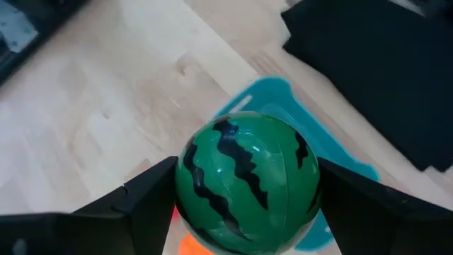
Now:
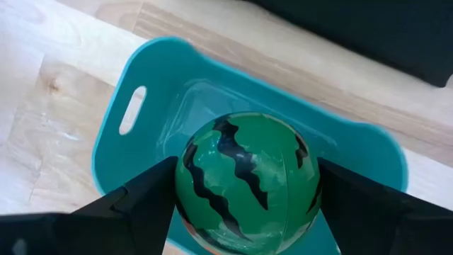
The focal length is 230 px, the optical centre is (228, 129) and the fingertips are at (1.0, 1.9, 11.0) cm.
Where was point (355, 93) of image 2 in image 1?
[367, 153]
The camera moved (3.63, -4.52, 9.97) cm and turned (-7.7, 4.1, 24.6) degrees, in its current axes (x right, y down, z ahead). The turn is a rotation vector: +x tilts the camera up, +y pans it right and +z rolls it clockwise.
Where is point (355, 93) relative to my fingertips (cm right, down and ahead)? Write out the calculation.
In image 1: (367, 153)
Lens distortion: small
With the camera's turn undone = (367, 153) rotated by (7.7, -4.1, -24.6) degrees = (338, 68)
Parallax in y = 68 - 93 = -25 px
Pixels from centre = 68 - 129 = -61 px
Depth = (focal length × move down - pixels from centre × move ahead) / parallax = (230 × (-4.52) - (-61) × 9.97) / (-25) = (-1039.6 - (-608.17)) / (-25) = -431.43 / (-25) = 17.3 cm
Right of the camera = (x - centre x) × depth / focal length = (355 - 228) × 17.3 / 230 = 9.6 cm
Down from the camera = (y - centre y) × depth / focal length = (93 - 129) × 17.3 / 230 = -2.7 cm
From the fingertips = (right, down, depth) - fingertips = (9.6, -2.7, 17.3) - (1.0, 1.9, 11.0) = (8.6, -4.6, 6.3) cm
Between the fingers? no
